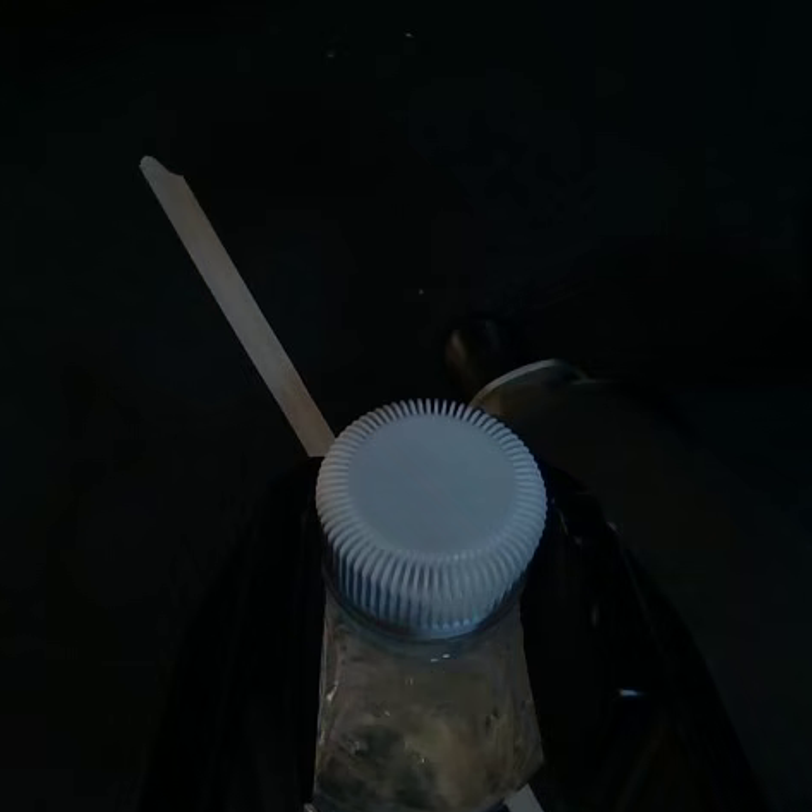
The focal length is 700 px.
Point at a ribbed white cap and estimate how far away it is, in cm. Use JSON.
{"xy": [431, 498], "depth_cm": 8.1}
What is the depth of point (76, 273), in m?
0.597
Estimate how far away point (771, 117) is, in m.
0.540
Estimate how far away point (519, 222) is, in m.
0.559
